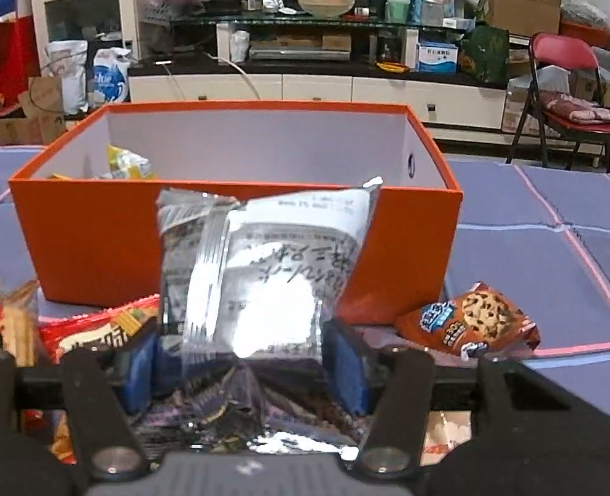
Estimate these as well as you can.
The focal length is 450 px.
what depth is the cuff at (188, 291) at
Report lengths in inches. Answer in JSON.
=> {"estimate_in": null}
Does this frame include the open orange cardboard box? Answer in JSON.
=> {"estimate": true}
